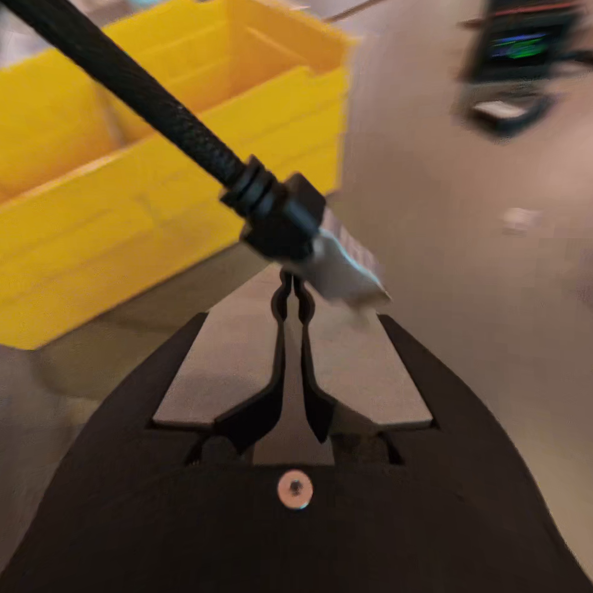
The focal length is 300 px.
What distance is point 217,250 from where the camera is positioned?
0.751 ft

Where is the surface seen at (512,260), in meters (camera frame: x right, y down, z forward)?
(0.140, -0.024, 0.193)

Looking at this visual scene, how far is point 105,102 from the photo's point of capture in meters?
0.273

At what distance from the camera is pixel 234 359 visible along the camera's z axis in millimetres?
80

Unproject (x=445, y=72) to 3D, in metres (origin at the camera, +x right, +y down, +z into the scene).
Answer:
(0.159, -0.240, 0.309)

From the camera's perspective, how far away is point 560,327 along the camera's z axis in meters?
0.169

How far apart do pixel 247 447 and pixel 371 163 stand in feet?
0.829

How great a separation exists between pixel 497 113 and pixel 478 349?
21.1 centimetres

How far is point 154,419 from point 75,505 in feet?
0.058

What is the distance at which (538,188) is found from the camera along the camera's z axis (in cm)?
21.7

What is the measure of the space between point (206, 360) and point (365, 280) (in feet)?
0.156

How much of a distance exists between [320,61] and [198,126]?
174 millimetres

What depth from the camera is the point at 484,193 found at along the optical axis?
22.3cm

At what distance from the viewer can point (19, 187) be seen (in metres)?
0.286

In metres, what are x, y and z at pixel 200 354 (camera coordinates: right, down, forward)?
(-0.026, 0.016, 0.081)

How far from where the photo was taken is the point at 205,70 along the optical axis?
11.61 inches

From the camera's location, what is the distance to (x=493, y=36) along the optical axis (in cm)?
25.7

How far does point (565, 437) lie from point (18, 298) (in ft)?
0.998
